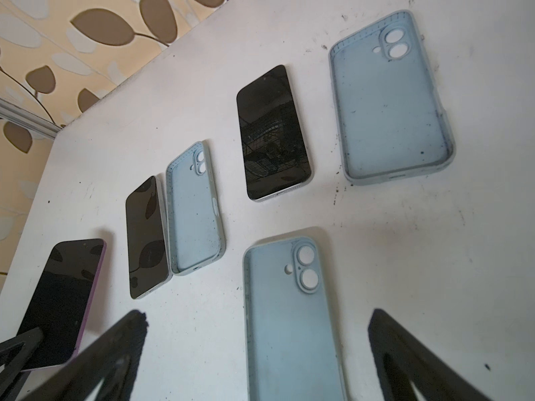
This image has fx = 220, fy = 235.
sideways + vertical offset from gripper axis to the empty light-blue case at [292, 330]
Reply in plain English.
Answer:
You point straight at the empty light-blue case at [292, 330] after moving 0.03 m to the right and 0.08 m down.
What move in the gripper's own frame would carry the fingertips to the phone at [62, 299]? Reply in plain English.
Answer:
The hand-frame displacement from the fingertips to the phone at [62, 299] is 0.25 m to the left, 0.16 m down and 0.15 m forward.
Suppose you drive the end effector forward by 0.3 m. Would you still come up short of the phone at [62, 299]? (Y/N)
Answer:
N
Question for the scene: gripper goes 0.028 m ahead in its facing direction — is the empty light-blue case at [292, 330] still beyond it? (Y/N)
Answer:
Y
